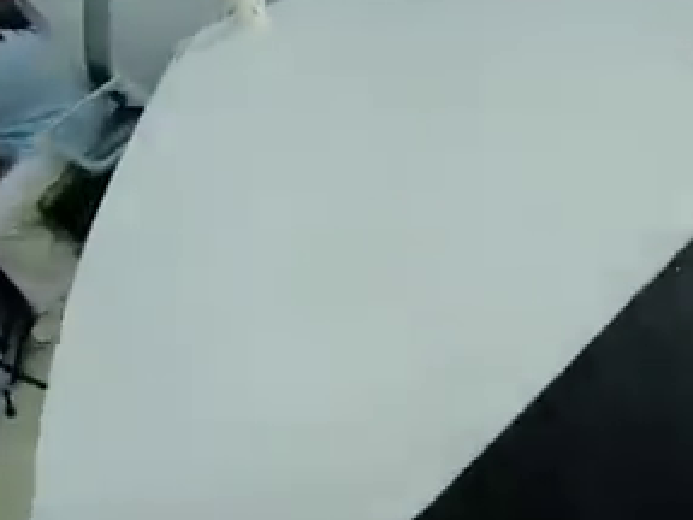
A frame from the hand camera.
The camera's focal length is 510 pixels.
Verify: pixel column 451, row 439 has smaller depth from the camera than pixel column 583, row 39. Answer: yes
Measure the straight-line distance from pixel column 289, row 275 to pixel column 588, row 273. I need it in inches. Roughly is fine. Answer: 5 inches
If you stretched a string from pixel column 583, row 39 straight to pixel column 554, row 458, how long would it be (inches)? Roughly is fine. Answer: 14 inches
